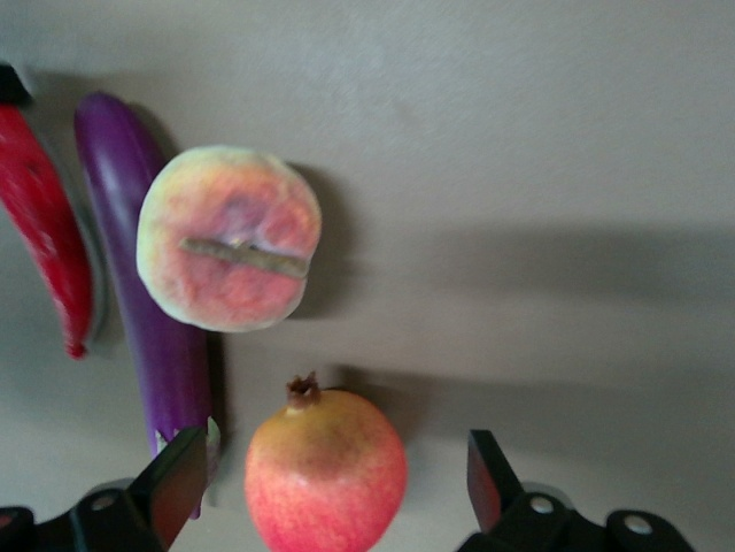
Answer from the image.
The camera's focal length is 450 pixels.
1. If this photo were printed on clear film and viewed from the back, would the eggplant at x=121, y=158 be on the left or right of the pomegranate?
right
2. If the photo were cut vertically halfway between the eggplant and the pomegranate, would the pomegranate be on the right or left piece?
right
